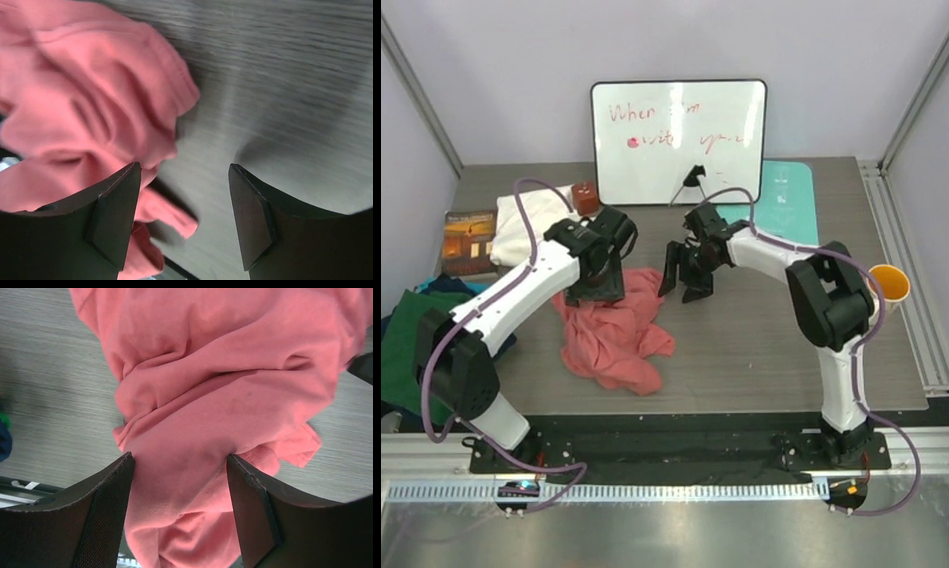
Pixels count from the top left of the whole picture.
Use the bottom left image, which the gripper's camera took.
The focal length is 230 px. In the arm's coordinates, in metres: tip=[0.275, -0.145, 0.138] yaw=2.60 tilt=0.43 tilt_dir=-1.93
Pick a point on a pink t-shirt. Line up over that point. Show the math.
Pink t-shirt: at (233, 375)
Spot straight below the gripper: (182, 457)
Error right in the picture ≈ 0.037 m
Error up in the picture ≈ 0.040 m
Picture right, in the arm's axes = (cos(yaw), sin(yaw)) = (cos(2.60), sin(2.60)) = (-0.857, 0.516)
Picture up, in the arm's axes = (-sin(yaw), cos(yaw)) = (-0.516, -0.857)
Move = error right * picture right + error up * picture up = 0.037 * (-0.857, 0.516) + 0.040 * (-0.516, -0.857) = (-0.052, -0.015) m
Target = tip + move = (0.275, -0.145) + (-0.052, -0.015) = (0.223, -0.160) m
Length of the move = sqrt((-0.052)^2 + (-0.015)^2) = 0.054 m
Lined up before moving (within 0.02 m)? 0.054 >= 0.02, so no
